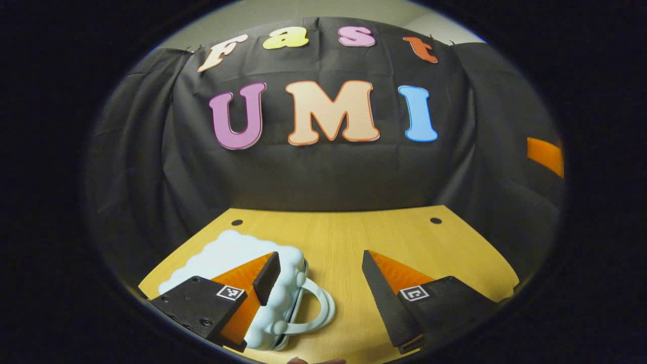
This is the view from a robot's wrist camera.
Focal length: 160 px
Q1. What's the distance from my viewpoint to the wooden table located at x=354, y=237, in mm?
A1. It's 469 millimeters away.

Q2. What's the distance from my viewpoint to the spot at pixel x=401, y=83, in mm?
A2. It's 493 millimeters away.

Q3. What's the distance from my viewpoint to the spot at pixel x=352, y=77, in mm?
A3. It's 496 millimeters away.

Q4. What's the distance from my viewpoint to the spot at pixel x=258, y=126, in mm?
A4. It's 558 millimeters away.

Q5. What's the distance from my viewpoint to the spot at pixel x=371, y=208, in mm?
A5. It's 685 millimeters away.

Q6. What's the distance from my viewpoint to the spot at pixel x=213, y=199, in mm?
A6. It's 694 millimeters away.

